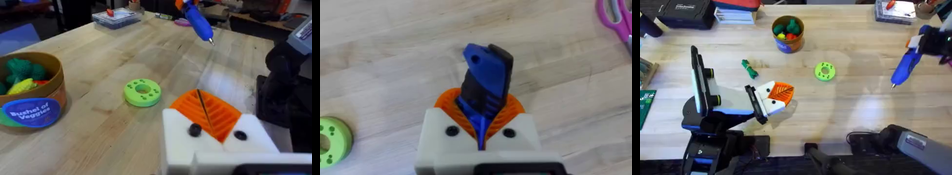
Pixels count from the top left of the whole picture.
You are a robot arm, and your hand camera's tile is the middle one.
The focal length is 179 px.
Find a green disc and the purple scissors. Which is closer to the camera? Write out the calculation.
Green disc: at (334, 142), depth ≈ 30.8 cm
Purple scissors: at (617, 17), depth ≈ 35.3 cm
Comparison: 30.8 < 35.3
Closer to the camera: green disc
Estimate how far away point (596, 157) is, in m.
0.355
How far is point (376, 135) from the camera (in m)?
0.332
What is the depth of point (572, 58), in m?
0.356
